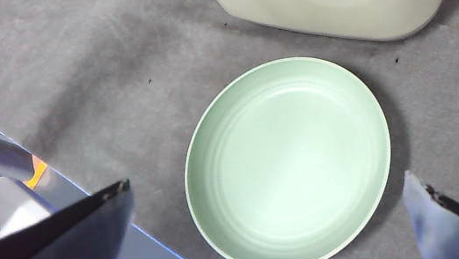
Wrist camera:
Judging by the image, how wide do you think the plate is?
Around 19.8 cm
